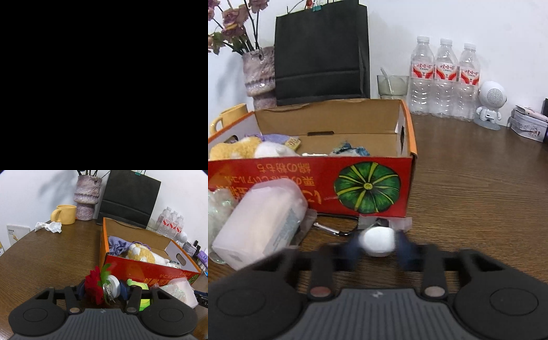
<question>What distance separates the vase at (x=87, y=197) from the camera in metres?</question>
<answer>0.394</answer>
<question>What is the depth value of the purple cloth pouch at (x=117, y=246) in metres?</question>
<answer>0.250</answer>
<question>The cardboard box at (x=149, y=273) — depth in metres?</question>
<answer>0.166</answer>
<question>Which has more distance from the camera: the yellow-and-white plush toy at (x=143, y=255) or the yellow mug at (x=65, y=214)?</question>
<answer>yellow mug</answer>
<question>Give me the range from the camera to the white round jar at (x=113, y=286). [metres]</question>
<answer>0.126</answer>
